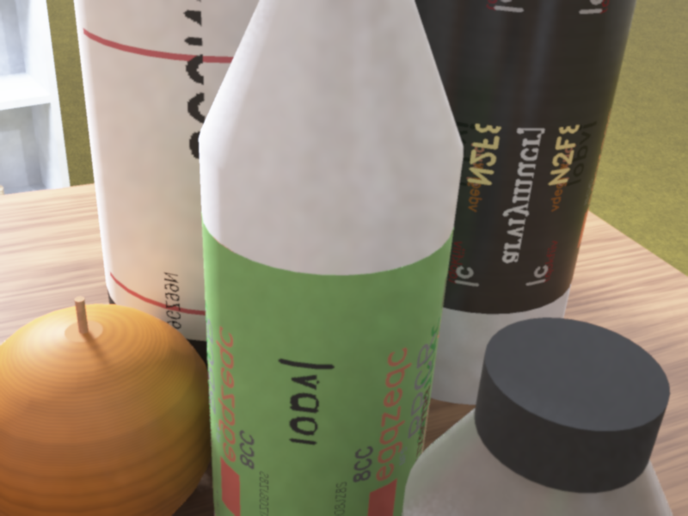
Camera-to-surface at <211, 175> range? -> 0.165 m
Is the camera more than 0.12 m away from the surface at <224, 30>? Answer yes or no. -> Yes
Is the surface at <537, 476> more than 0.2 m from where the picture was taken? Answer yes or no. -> No
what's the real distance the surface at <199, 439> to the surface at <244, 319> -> 0.059 m
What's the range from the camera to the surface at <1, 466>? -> 0.198 m
